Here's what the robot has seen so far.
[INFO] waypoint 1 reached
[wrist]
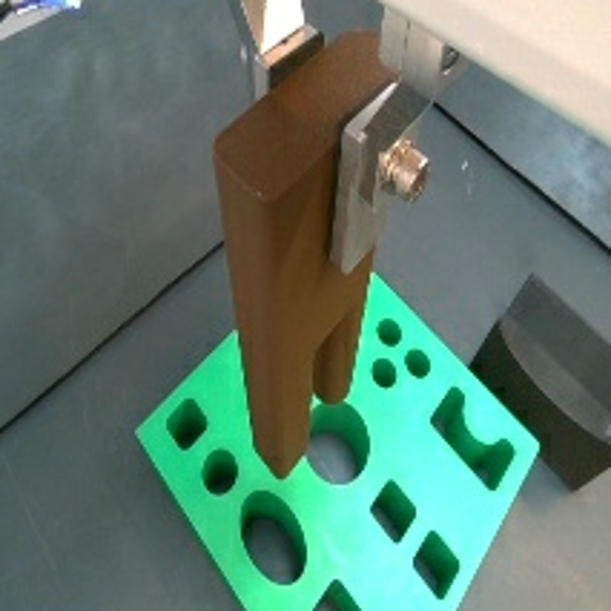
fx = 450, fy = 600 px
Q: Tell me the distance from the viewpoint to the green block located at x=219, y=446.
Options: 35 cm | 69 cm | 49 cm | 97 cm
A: 35 cm
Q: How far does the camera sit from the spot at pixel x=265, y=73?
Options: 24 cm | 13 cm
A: 13 cm
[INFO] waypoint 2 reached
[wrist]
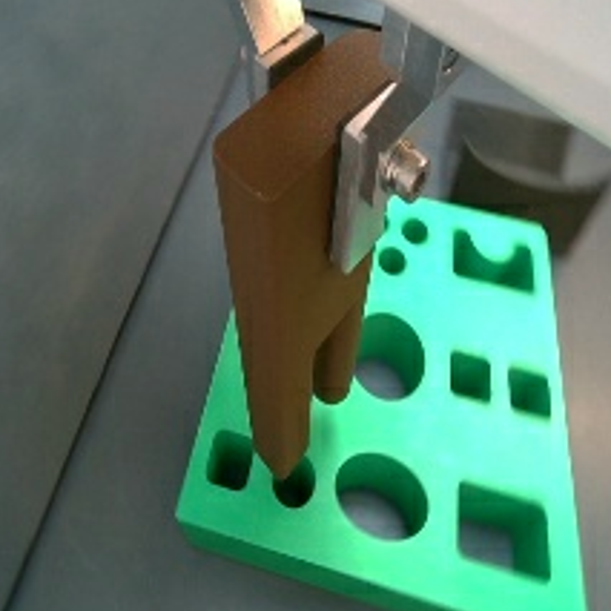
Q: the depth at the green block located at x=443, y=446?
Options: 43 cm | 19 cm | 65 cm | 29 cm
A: 29 cm
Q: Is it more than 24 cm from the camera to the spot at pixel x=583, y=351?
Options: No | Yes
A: Yes
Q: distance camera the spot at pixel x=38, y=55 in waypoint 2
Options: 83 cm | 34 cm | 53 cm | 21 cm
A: 34 cm
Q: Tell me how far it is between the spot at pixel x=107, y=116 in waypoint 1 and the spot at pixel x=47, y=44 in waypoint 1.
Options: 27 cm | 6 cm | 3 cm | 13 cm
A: 6 cm
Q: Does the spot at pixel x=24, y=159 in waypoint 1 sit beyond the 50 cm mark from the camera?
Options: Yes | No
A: No
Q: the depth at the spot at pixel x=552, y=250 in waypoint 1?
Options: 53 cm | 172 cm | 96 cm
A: 53 cm
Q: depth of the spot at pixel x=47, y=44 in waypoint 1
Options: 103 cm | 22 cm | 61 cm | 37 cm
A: 37 cm
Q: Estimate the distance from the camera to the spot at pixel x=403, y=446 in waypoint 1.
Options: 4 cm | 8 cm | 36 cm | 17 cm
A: 36 cm
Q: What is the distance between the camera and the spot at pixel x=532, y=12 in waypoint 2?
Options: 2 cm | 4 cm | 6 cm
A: 6 cm
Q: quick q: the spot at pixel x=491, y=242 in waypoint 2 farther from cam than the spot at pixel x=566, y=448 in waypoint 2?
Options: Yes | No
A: Yes
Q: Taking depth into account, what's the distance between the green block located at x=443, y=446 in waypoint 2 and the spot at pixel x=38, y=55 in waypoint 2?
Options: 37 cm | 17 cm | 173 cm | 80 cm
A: 37 cm
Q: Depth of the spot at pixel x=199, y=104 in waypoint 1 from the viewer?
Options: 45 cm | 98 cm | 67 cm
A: 45 cm
